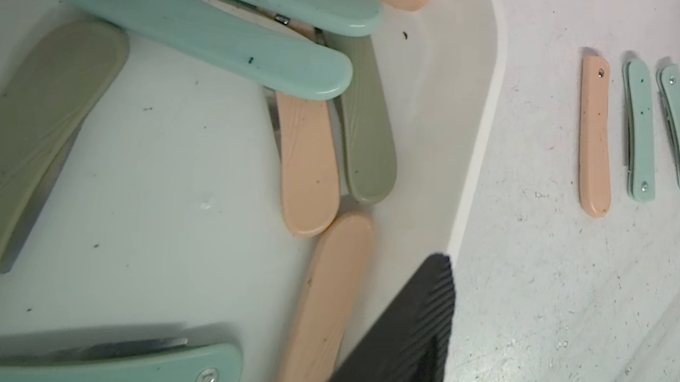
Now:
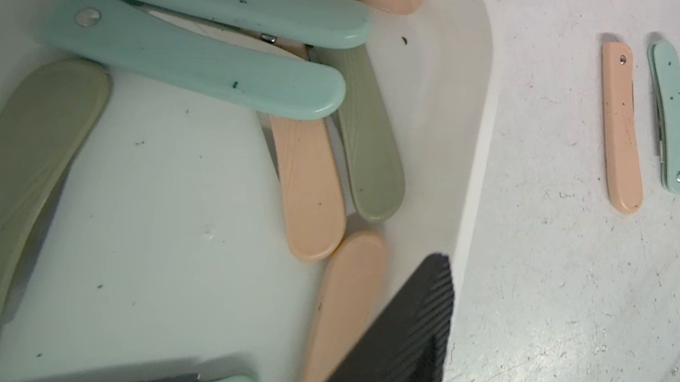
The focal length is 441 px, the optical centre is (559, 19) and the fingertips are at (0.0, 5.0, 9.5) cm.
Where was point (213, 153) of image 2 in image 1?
[217, 125]
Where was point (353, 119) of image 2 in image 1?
[354, 104]
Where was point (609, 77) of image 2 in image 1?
[587, 88]
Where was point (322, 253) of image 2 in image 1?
[314, 229]
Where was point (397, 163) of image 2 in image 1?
[391, 150]
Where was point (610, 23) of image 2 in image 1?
[591, 38]
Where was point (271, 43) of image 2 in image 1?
[284, 24]
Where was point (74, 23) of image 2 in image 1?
out of view
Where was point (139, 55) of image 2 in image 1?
[161, 23]
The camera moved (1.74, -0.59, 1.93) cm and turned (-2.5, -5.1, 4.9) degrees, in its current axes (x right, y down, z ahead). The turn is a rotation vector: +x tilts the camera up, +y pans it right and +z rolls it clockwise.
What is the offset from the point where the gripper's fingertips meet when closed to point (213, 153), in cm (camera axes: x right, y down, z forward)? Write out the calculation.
Same point in image 1: (217, 125)
Lens distortion: small
With the camera's turn undone = (217, 125) rotated by (2.5, 5.1, -4.9) degrees = (288, 124)
Parallax in x = 288 - 213 = 75 px
Pixels from centre = 288 - 559 = -271 px
Depth = (focal length * move right - pixels from centre * move ahead) / parallax = (441 * 1.74 - (-271) * 1.93) / 75 = (767.34 - (-523.03)) / 75 = 1290.37 / 75 = 17.2 cm
Right of the camera ~ -13.6 cm
Down from the camera ~ 4.9 cm
Offset = (right, down, depth) - fingertips = (-13.6, 4.9, 17.2) - (0.0, 5.0, 9.5) = (-13.6, -0.1, 7.7) cm
Would the fingertips close on that exact spot? no
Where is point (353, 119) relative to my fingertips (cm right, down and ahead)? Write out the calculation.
Same point in image 1: (354, 104)
Lens distortion: small
With the camera's turn undone = (354, 104) rotated by (2.5, 5.1, -4.9) degrees = (408, 96)
Parallax in x = 408 - 353 = 55 px
Pixels from centre = 408 - 559 = -151 px
Depth = (focal length * move right - pixels from centre * move ahead) / parallax = (441 * 1.74 - (-151) * 1.93) / 55 = (767.34 - (-291.43)) / 55 = 1058.77 / 55 = 19.3 cm
Right of the camera ~ -9.1 cm
Down from the camera ~ 4.1 cm
Offset = (right, down, depth) - fingertips = (-9.1, 4.1, 19.3) - (0.0, 5.0, 9.5) = (-9.1, -0.9, 9.8) cm
Would the fingertips close on that exact spot? no
